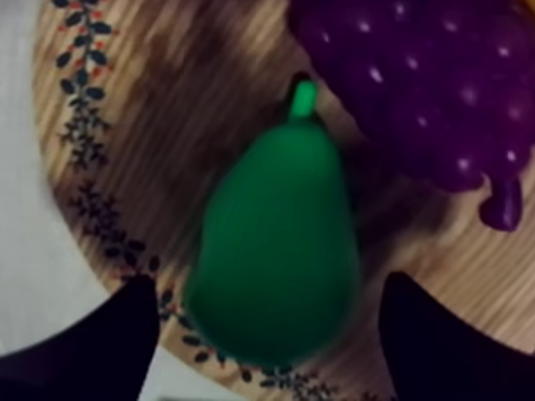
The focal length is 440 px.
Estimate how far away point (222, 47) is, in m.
0.151
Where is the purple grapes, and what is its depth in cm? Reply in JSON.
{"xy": [424, 78], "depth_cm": 10.5}
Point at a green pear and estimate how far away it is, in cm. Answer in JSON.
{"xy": [278, 254], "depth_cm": 12.2}
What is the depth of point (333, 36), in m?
0.110
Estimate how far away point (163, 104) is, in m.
0.157
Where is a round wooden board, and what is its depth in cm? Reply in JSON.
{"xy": [177, 100], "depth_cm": 15.7}
